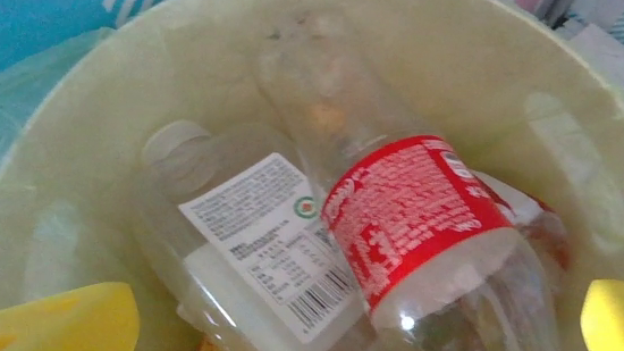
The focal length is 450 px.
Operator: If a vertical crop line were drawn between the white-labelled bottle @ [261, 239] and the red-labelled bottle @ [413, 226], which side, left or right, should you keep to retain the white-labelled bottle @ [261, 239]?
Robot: left
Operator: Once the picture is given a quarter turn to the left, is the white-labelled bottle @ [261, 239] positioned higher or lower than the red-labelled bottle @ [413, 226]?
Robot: lower
